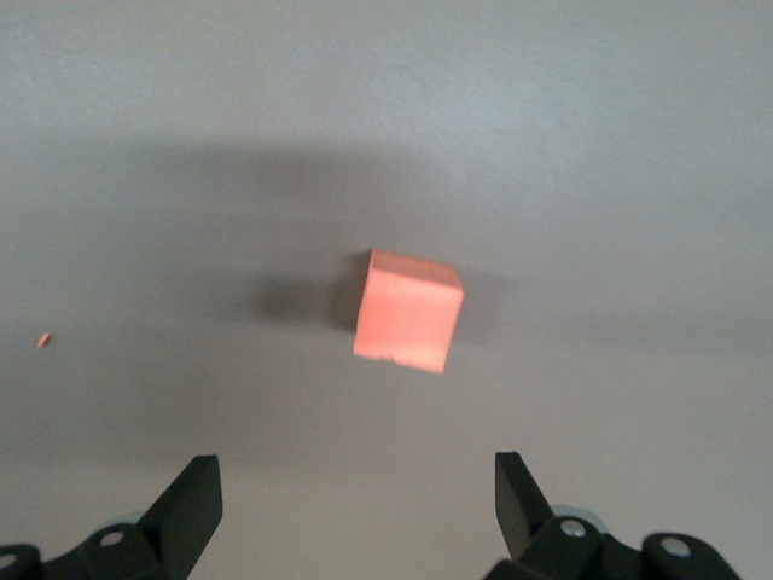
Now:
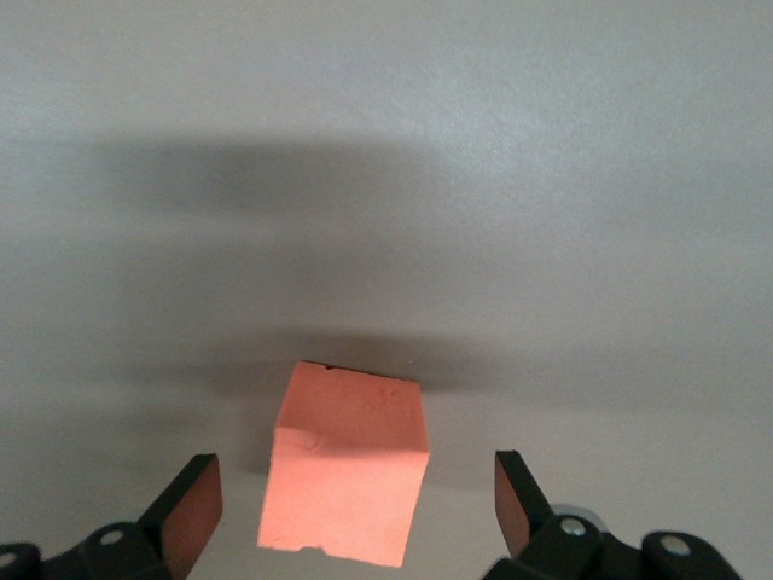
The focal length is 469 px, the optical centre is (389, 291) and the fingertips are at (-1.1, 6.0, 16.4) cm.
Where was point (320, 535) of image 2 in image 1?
[392, 346]
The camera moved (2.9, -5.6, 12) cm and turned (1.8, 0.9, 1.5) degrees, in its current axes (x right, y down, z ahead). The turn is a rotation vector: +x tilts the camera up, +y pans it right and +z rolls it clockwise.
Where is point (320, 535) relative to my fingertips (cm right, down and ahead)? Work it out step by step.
Match in image 1: (392, 346)
Lens distortion: small
Without the rotation = (392, 346) rotated by (-1.8, -0.9, -1.5) degrees = (386, 361)
Parallax in y = 361 - 535 = -174 px
Pixels from centre = 361 - 291 = 70 px
Depth = (focal length · move down - pixels from centre · move ahead) / parallax = (469 · (-5.6) - 70 · 12) / (-174) = (-2626.4 - 840) / (-174) = -3466.4 / (-174) = 19.9 cm
Right of the camera ≈ -3.0 cm
Down from the camera ≈ 10.5 cm
From the fingertips = (right, down, depth) - fingertips = (-3.0, 10.5, 19.9) - (-1.1, 6.0, 16.4) = (-1.9, 4.5, 3.5) cm
If I closed now, would that point be between the fingertips? no
